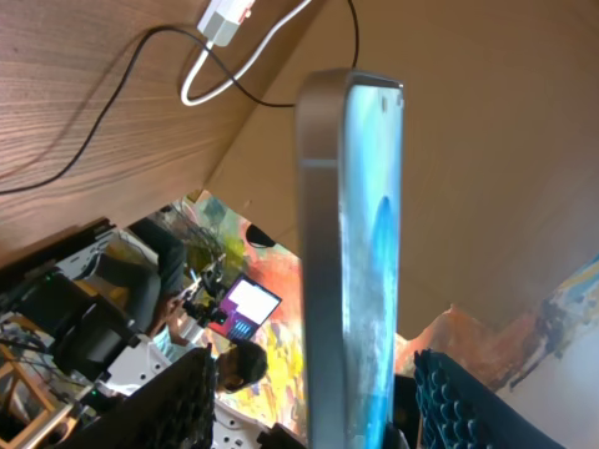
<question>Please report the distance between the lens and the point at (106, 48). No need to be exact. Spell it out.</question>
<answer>three hundred sixty-six millimetres</answer>
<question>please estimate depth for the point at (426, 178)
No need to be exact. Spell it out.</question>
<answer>eight hundred fifty-seven millimetres</answer>
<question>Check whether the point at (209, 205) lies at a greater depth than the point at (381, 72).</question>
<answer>yes</answer>
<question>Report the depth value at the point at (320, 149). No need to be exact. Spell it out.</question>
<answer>sixty-one millimetres</answer>
